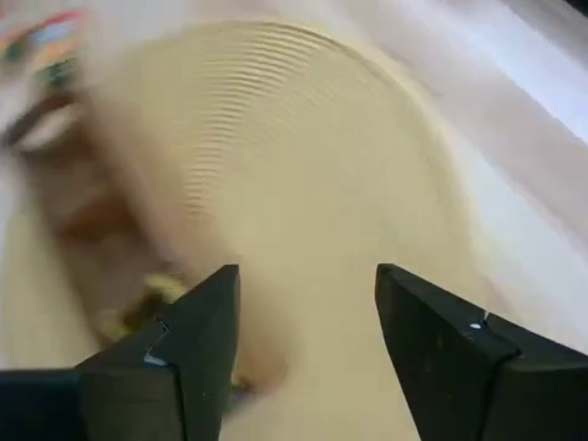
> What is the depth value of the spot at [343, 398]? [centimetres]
23.5 centimetres
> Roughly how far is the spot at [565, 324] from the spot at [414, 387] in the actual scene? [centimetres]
17.4 centimetres
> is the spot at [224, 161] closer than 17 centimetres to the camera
Nope
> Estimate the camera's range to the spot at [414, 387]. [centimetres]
8.6 centimetres
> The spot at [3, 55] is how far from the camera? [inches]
15.6 inches
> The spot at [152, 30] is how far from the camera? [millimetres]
343 millimetres
